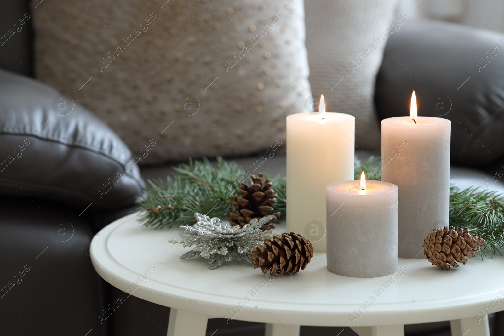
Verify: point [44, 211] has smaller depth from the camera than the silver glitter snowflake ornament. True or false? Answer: false
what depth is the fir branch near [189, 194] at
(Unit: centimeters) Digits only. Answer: 86.7
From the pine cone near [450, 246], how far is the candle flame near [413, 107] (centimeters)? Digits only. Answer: 15.0
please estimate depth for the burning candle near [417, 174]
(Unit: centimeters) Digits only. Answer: 71.2
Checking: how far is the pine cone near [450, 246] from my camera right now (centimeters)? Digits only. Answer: 68.2
